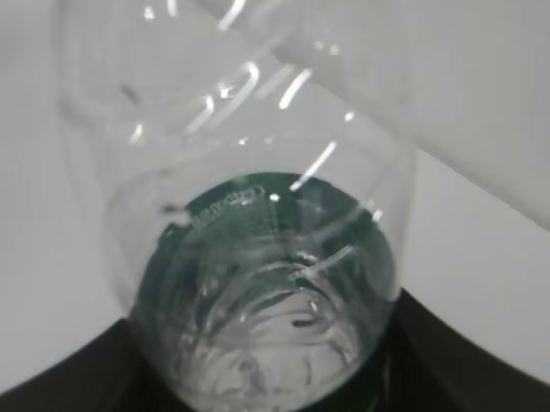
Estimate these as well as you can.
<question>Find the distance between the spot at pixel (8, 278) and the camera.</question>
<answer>The camera is 26.3 cm from the spot at pixel (8, 278).</answer>
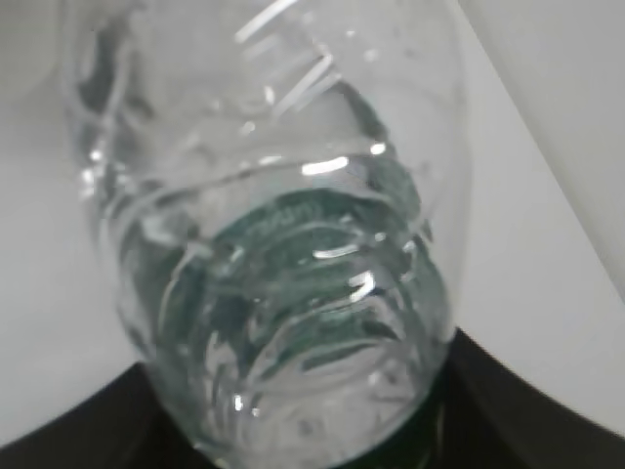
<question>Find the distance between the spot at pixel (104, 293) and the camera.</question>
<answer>The camera is 23.3 cm from the spot at pixel (104, 293).</answer>
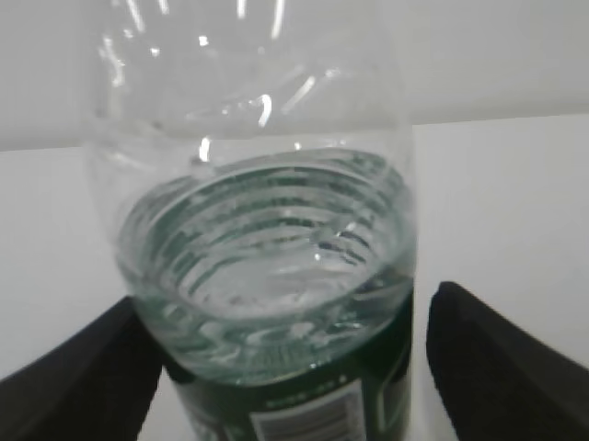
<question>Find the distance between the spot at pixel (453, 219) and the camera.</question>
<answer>The camera is 23.8 cm from the spot at pixel (453, 219).</answer>
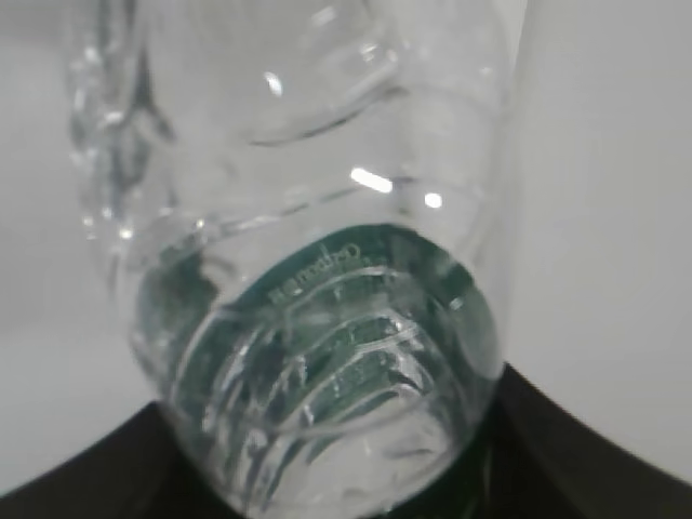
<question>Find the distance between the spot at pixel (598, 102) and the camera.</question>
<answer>The camera is 29.9 cm from the spot at pixel (598, 102).</answer>
